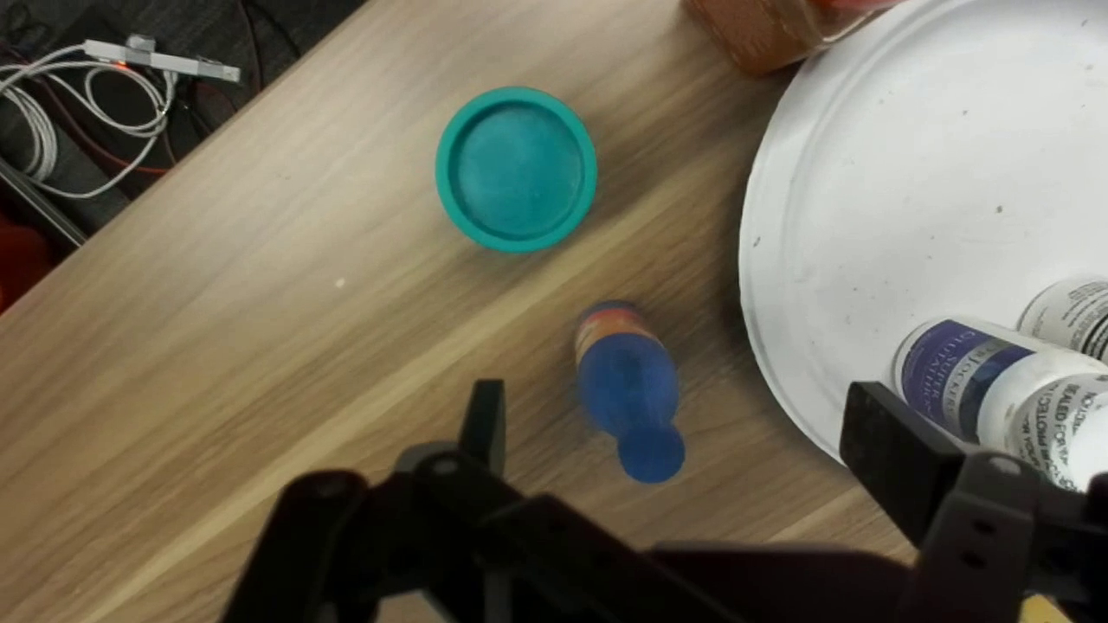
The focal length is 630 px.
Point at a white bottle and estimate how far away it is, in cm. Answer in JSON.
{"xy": [975, 369], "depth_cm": 22.3}
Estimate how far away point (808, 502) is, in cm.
28.8
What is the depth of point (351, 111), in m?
0.246
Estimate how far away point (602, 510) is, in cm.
29.0
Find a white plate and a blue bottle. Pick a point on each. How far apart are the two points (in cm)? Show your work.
White plate: pixel (924, 210), depth ≈ 25.3 cm
Blue bottle: pixel (625, 364), depth ≈ 19.5 cm
Difference in the image plane ≈ 13.8 cm
Depth difference = 25.3 - 19.5 = 5.8 cm
Distance = √(difference in the image plane² + depth difference²) = √(13.8² + 5.8²) = 15.0 cm
